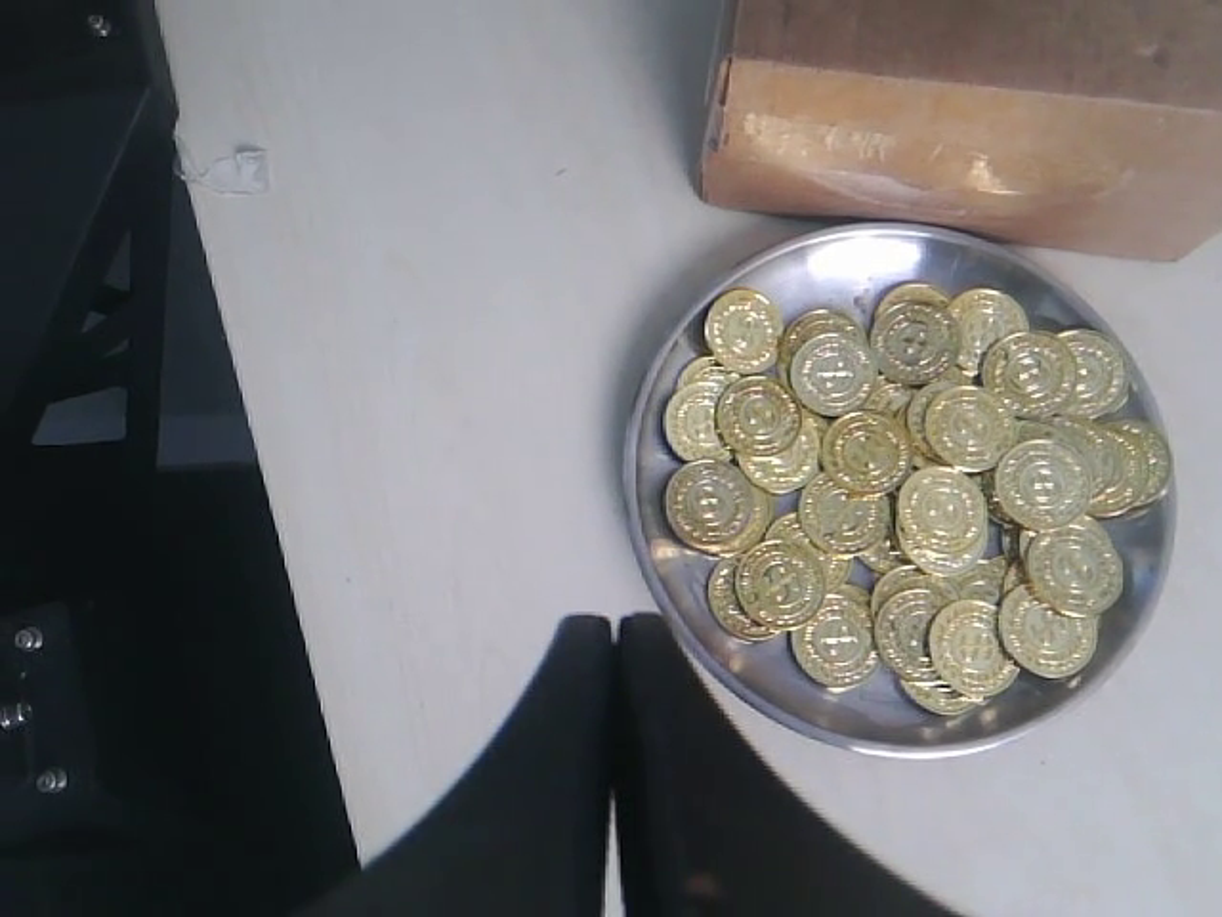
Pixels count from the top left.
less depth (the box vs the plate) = box
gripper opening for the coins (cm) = 3
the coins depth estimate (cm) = 36
